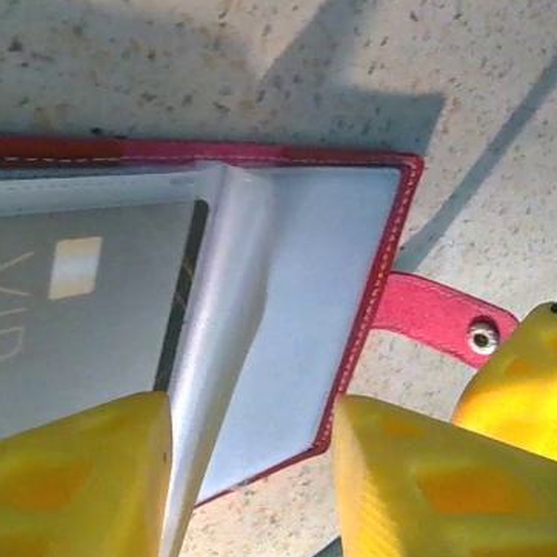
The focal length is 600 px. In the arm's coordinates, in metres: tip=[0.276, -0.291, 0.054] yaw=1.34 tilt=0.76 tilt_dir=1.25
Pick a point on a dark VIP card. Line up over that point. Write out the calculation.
Dark VIP card: at (43, 317)
Spot straight below the gripper: (131, 319)
Offset right in the picture ≈ -0.016 m
Offset up in the picture ≈ 0.010 m
Picture right, in the arm's axes = (cos(yaw), sin(yaw)) = (cos(1.34), sin(1.34)) = (0.229, 0.973)
Picture up, in the arm's axes = (-sin(yaw), cos(yaw)) = (-0.973, 0.229)
Move = offset right * picture right + offset up * picture up = -0.016 * (0.229, 0.973) + 0.010 * (-0.973, 0.229) = (-0.013, -0.013) m
New position = tip + move = (0.276, -0.291) + (-0.013, -0.013) = (0.263, -0.304) m
Length of the move = sqrt((-0.013)^2 + (-0.013)^2) = 0.018 m
Already lined up (within 0.02 m)? 0.018 < 0.02, so yes
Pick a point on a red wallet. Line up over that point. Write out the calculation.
Red wallet: at (413, 306)
Spot straight below the gripper: (131, 319)
Offset right in the picture ≈ 0.100 m
Offset up in the picture ≈ -0.053 m (as if seen from straight overhead; perspective puts the point's pixel above the landing spot)
Picture right, in the arm's axes = (cos(yaw), sin(yaw)) = (cos(1.34), sin(1.34)) = (0.229, 0.973)
Picture up, in the arm's axes = (-sin(yaw), cos(yaw)) = (-0.973, 0.229)
Move = offset right * picture right + offset up * picture up = 0.100 * (0.229, 0.973) + (-0.053) * (-0.973, 0.229) = (0.074, 0.085) m
New position = tip + move = (0.276, -0.291) + (0.074, 0.085) = (0.350, -0.206) m
Length of the move = sqrt(0.074^2 + 0.085^2) = 0.113 m
Already lined up (within 0.02 m)? 0.113 >= 0.02, so no
